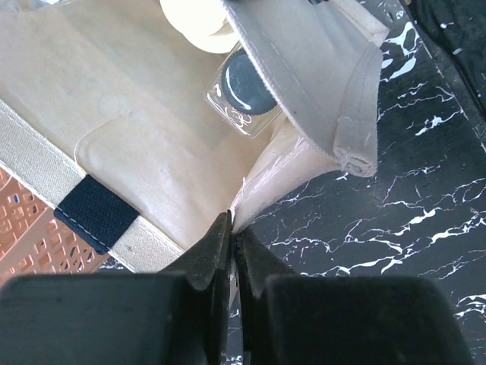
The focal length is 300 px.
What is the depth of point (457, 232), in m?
0.341
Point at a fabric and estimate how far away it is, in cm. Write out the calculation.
Pixel: (93, 212)
Edge pixels: (70, 192), (121, 235)
Span in the image = sqrt((121 - 70)**2 + (235 - 192)**2) = 67 px
True span ~ 3.7 cm
Depth = focal length * true span / span in the image = 300 * 3.7 / 67 = 16.6 cm
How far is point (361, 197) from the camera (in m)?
0.357
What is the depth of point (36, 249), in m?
0.330
